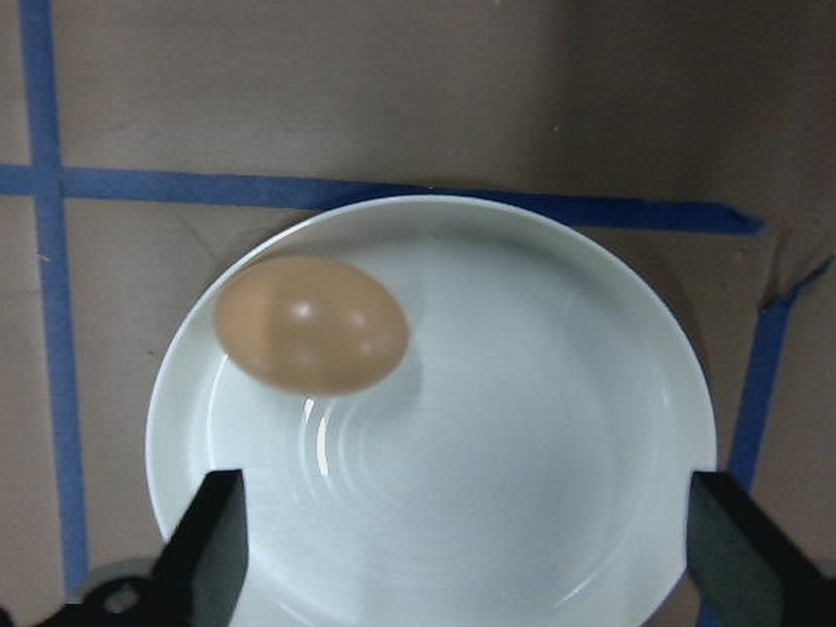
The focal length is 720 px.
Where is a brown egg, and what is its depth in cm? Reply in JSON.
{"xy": [310, 323], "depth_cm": 20.1}
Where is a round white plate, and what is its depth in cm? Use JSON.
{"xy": [529, 471], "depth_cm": 24.4}
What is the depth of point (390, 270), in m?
0.225
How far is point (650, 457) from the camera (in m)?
0.238
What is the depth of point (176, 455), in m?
0.239
